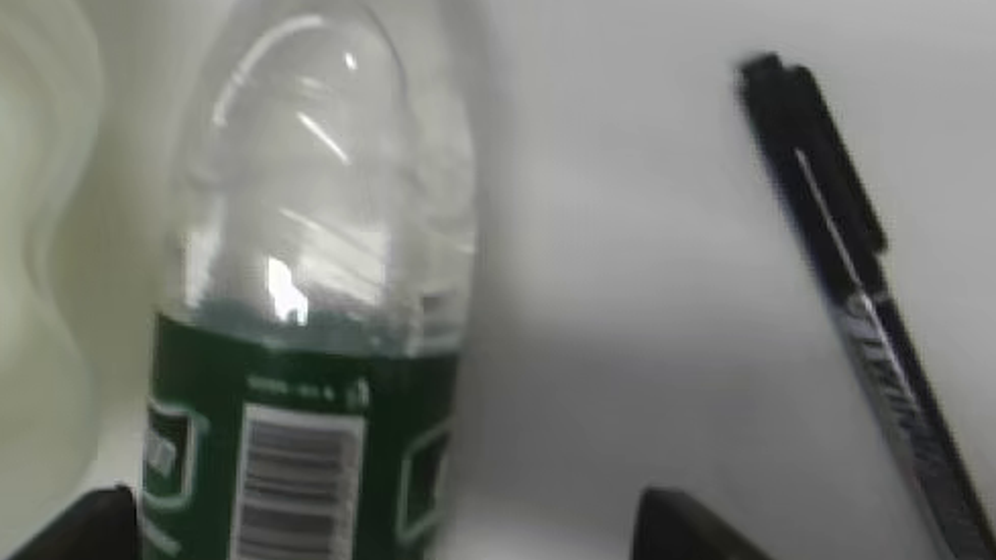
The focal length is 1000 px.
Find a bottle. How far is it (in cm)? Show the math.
Pixel: (320, 249)
Edge pixels: (164, 294), (463, 326)
Apparent size = √((463 − 164)² + (326 − 294)²) = 301 px
True size ≈ 5.7 cm
Depth = focal length × true size ÷ apparent size = 1000 × 5.7 ÷ 301 = 18.9 cm
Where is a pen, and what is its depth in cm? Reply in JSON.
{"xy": [832, 212], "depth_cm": 19.3}
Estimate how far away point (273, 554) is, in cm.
17.3
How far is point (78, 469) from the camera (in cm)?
24.3
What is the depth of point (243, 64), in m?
0.18
